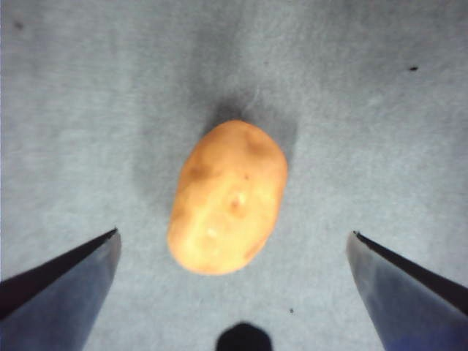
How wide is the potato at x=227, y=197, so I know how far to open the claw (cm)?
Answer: 6.2 centimeters.
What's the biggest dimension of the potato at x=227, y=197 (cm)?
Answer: 9.0 centimeters.
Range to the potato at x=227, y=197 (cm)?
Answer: 17.7 centimeters.
